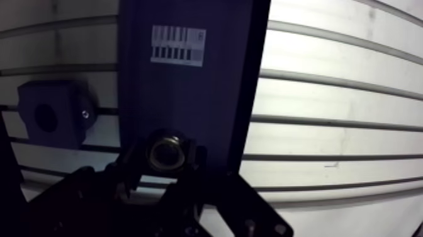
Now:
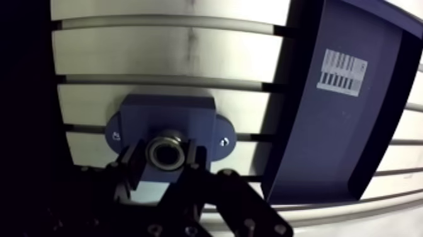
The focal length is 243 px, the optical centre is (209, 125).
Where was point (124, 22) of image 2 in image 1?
[24, 31]
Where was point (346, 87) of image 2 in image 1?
[184, 58]
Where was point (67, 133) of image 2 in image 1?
[3, 112]
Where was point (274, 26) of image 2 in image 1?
[115, 16]
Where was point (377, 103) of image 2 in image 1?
[233, 72]
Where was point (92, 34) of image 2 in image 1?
[8, 42]
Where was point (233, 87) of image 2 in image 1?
[90, 70]
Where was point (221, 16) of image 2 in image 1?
[72, 18]
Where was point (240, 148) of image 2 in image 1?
[102, 121]
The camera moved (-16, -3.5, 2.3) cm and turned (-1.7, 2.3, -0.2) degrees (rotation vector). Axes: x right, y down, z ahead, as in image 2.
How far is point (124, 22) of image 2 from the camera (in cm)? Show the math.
In image 1: (24, 31)
Lens distortion: too large to triangulate
Estimated depth ≈ 17.5 cm
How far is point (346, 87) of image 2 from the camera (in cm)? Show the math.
In image 1: (184, 58)
Lens distortion: too large to triangulate
Estimated depth ≈ 19.7 cm
